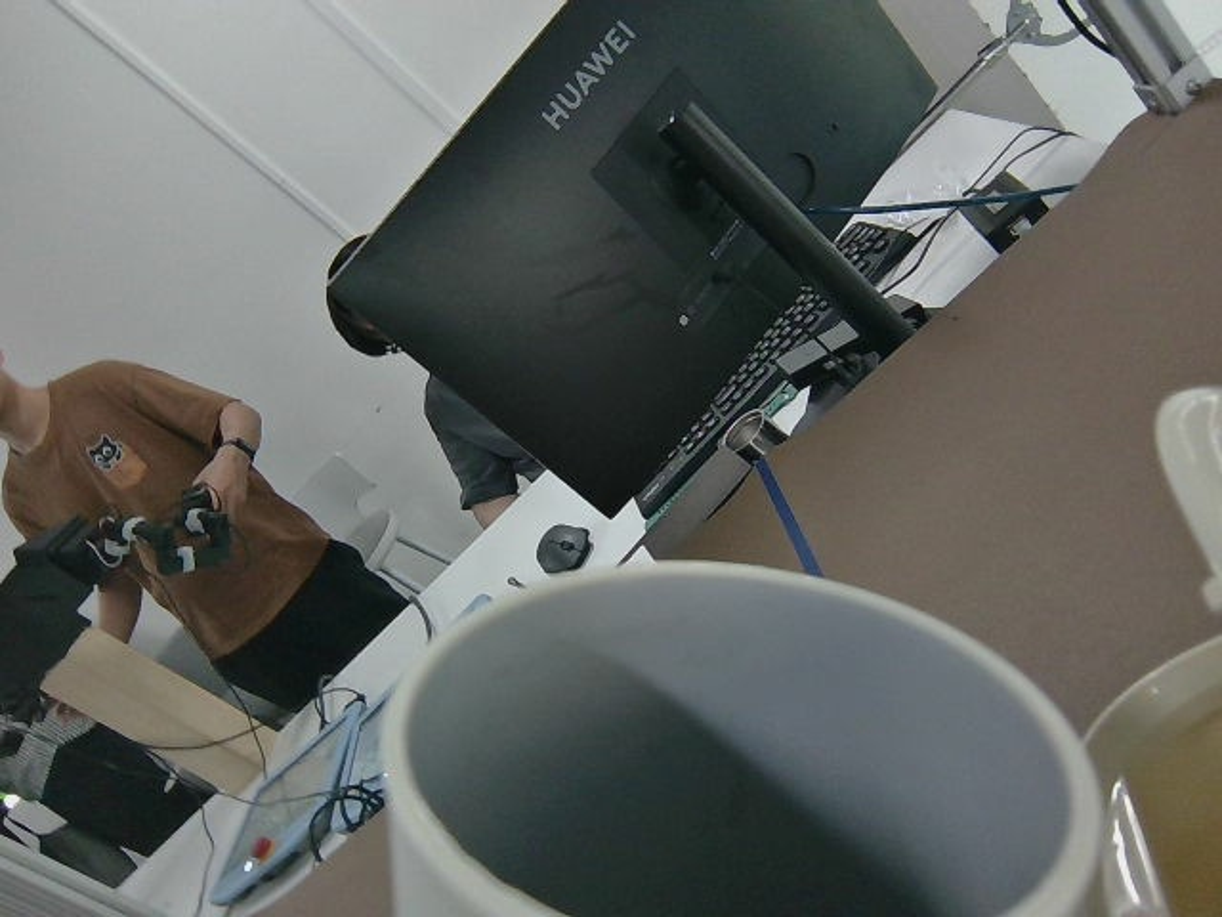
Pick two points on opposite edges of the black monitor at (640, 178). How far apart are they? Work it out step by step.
True size ~ 31.6 cm
Edge pixels: (509, 72), (791, 300)
Size in the image = sqrt((791 - 509)**2 + (300 - 72)**2) = 363 px
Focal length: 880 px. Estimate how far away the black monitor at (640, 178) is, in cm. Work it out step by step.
Distance = focal length * true size / size in the image = 880 * 31.6 / 363 = 76.6 cm
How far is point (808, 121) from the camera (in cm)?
79.8
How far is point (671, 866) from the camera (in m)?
0.16
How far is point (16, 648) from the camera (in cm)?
146.5
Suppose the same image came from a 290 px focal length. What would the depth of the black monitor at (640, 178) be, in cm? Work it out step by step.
Distance = focal length * true size / size in the image = 290 * 31.6 / 363 = 25.2 cm
